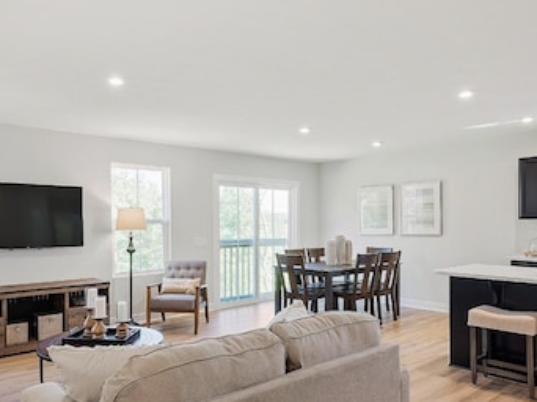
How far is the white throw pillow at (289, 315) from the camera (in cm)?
224.0
